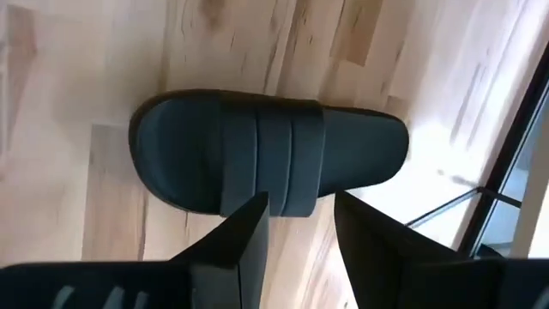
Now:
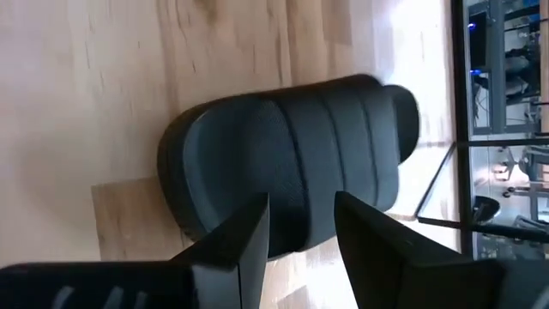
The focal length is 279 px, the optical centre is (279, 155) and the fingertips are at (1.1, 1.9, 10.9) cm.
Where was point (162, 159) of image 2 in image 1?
[131, 126]
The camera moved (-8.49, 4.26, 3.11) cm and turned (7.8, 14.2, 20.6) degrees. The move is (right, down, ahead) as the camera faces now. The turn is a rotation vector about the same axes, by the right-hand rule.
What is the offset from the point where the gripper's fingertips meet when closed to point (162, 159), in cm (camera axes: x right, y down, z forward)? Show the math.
Same point in image 1: (131, 126)
Lens distortion: small
Corrected for the turn = (131, 126) rotated by (-7.8, -14.2, -20.6) degrees = (32, 240)
Parallax in x = 32 − 162 = -130 px
Pixels from centre = 32 − 279 = -247 px
Depth = (focal length × move right − pixels from centre × move ahead) ÷ parallax = (279 × (-8.49) − (-247) × 3.11) ÷ (-130) = (-2368.71 − (-768.17)) ÷ (-130) = -1600.54 ÷ (-130) = 12.3 cm
Right of the camera = (x − centre x) × depth ÷ focal length = (162 − 279) × 12.3 ÷ 279 = -5.2 cm
Down from the camera = (y − centre y) × depth ÷ focal length = (159 − 155) × 12.3 ÷ 279 = 0.2 cm
Offset = (right, down, depth) − fingertips = (-5.2, 0.2, 12.3) − (1.1, 1.9, 10.9) = (-6.3, -1.7, 1.4) cm
Would the fingertips close on that exact spot? no
